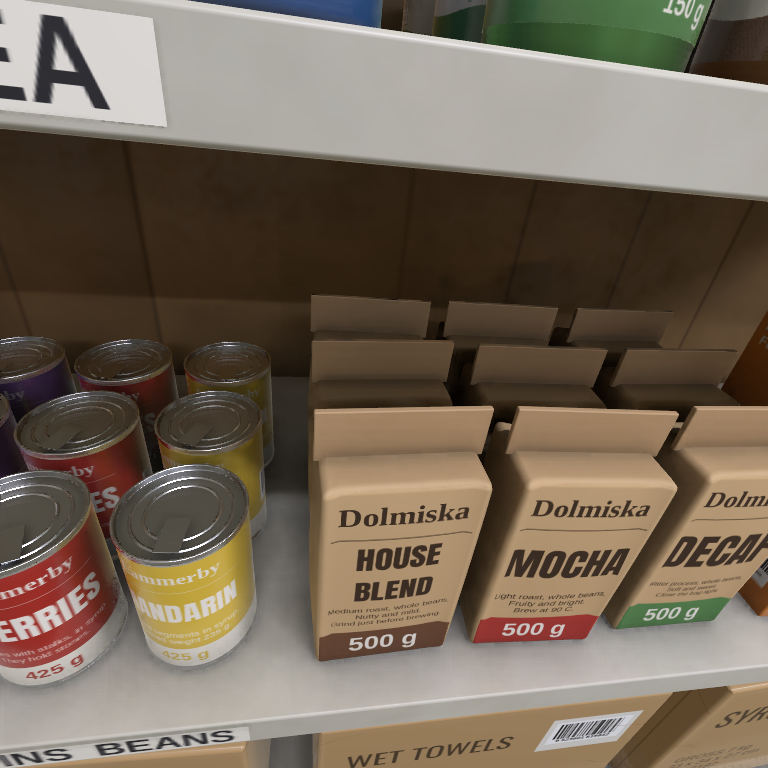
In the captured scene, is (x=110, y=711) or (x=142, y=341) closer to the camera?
(x=110, y=711)

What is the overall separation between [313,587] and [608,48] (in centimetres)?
28.7

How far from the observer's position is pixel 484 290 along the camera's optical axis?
1.964ft

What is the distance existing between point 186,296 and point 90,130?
48.0 cm

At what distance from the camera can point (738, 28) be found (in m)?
0.17

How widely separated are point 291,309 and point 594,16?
47.7 centimetres

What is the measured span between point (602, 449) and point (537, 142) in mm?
205

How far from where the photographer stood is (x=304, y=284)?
561mm

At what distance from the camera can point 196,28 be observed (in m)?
0.10

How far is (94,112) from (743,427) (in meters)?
0.35

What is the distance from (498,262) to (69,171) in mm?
489

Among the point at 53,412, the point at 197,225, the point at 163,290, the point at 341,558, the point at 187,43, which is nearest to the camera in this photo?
the point at 187,43

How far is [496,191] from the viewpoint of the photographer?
53.2 cm

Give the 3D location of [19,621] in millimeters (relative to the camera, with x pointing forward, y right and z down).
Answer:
(243, -196, 128)

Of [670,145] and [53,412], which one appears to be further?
[53,412]

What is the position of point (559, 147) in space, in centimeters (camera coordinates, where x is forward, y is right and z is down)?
(12.0, 4.7, -6.3)

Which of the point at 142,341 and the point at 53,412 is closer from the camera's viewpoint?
the point at 53,412

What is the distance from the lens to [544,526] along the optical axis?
0.26 m

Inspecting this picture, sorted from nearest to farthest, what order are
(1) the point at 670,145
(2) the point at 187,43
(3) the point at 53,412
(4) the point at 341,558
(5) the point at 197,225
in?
1. (2) the point at 187,43
2. (1) the point at 670,145
3. (4) the point at 341,558
4. (3) the point at 53,412
5. (5) the point at 197,225

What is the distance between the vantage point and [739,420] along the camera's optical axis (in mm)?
279

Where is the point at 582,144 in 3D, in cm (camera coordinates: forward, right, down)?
(12.0, 5.3, -6.4)

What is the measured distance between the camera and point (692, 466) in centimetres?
27.5

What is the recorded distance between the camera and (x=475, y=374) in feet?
1.06
